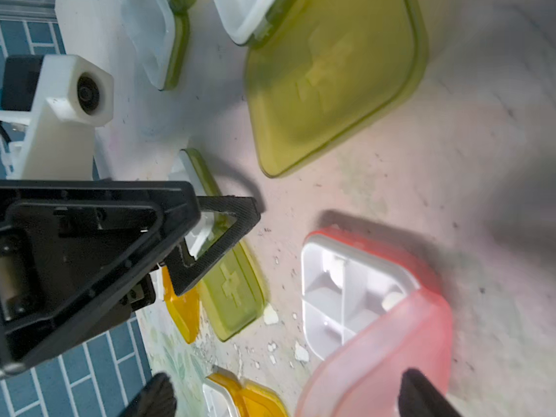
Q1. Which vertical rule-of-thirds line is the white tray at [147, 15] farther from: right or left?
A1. right

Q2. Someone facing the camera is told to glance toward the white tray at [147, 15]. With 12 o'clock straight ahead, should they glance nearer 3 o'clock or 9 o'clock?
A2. 3 o'clock

